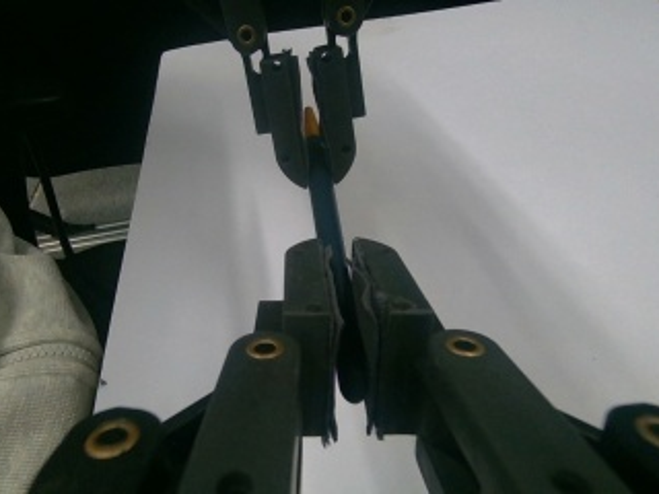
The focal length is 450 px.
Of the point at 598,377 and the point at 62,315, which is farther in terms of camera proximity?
the point at 62,315

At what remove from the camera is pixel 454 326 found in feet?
0.57

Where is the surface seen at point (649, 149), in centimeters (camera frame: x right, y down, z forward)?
(17.9, -5.5, 26.2)

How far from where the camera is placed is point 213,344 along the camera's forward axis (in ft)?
0.56

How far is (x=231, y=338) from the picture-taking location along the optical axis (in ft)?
0.57

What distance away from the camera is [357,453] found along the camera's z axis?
0.14m

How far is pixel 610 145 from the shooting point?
268 millimetres

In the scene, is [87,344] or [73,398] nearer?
[73,398]

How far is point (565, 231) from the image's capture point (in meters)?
0.21

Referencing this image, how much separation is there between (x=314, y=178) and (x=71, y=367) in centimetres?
14.9

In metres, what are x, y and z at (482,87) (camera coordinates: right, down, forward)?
(0.112, -0.118, 0.338)

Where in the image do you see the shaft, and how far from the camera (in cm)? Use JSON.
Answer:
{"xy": [324, 210], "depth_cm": 12.0}

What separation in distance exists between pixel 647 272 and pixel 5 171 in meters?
0.47

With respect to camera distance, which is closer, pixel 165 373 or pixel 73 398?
pixel 165 373

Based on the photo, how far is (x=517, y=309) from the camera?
0.18m

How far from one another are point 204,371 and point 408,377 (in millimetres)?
106

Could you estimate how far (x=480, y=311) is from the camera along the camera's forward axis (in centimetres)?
17.9

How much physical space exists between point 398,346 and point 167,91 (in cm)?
35.6
